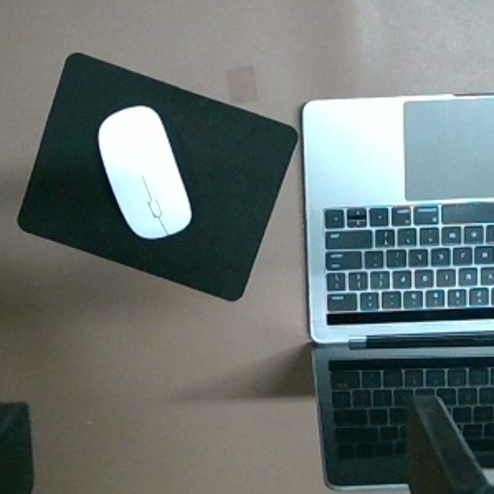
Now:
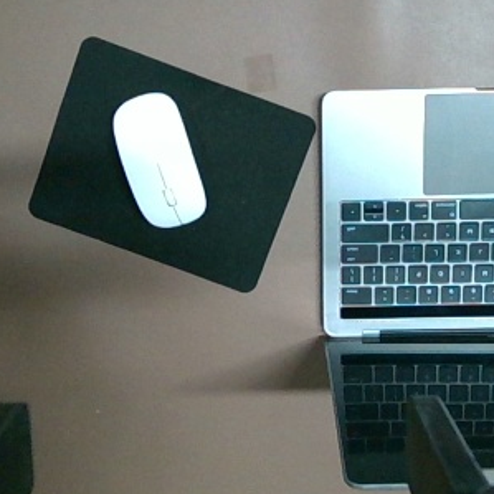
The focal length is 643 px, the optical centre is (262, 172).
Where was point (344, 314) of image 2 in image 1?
[330, 321]
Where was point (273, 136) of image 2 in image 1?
[256, 146]
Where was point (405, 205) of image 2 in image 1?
[387, 211]
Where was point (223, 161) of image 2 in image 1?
[208, 171]
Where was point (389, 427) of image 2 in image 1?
[377, 431]
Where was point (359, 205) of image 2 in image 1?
[342, 212]
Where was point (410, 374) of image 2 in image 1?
[398, 379]
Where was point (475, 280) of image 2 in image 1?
[458, 283]
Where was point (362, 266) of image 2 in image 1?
[347, 273]
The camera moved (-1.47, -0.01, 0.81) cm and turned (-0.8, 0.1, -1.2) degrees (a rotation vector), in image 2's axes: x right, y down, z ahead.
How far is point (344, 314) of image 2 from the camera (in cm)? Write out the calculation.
Match in image 1: (330, 321)
Lens distortion: small
With the camera's turn undone = (330, 321) rotated by (0.8, -0.1, 1.2) degrees = (326, 313)
Shift in x = 326 - 344 = -18 px
Pixels from centre = 326 - 262 = 64 px
Depth = (focal length * move right - pixels from centre * move ahead) / shift = (643 * (-1.47) - 64 * 0.81) / (-18) = (-945.21 - 51.84) / (-18) = -997.05 / (-18) = 55.4 cm
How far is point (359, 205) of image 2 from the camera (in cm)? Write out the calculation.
Match in image 1: (342, 212)
Lens distortion: small
With the camera's turn undone = (342, 212) rotated by (0.8, -0.1, 1.2) degrees = (340, 205)
Shift in x = 340 - 359 = -19 px
Pixels from centre = 340 - 262 = 78 px
Depth = (focal length * move right - pixels from centre * move ahead) / shift = (643 * (-1.47) - 78 * 0.81) / (-19) = (-945.21 - 63.18) / (-19) = -1008.39 / (-19) = 53.1 cm
